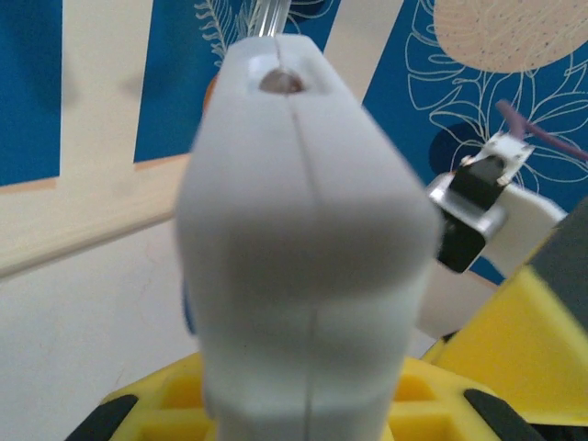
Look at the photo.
Tell me how far into the scene the spot at pixel (97,237) sits, measured from the camera. (Unit: m) A rough figure will do.

0.61 m

The spot at pixel (84,36) — depth? (Unit: m) A rough figure will do.

0.45 m

How far back from the lens is the spot at pixel (186,141)? (Unit: m) A rough figure will do.

0.70 m

Camera-wise, the spot at pixel (208,29) or the spot at pixel (2,270), which is closer?

The spot at pixel (2,270)

From the spot at pixel (97,237), how far is the spot at pixel (208,29)? (Unit: m) A rough figure will do.

0.40 m

Distance between the spot at pixel (2,270) and the spot at pixel (84,36) please
(Unit: m) A rough figure will do.

0.33 m

